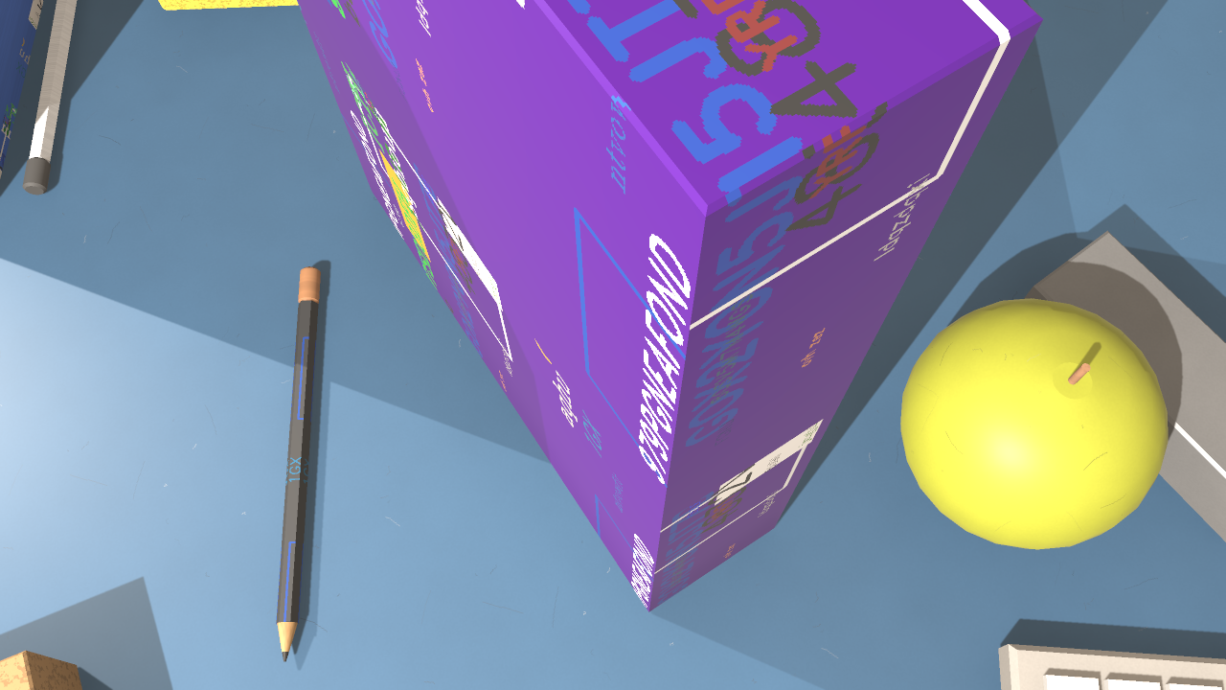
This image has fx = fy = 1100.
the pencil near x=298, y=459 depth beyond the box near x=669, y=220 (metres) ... 0.24
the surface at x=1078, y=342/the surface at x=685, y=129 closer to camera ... surface at x=685, y=129
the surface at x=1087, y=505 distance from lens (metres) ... 0.32
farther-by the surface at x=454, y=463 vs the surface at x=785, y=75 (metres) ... 0.26
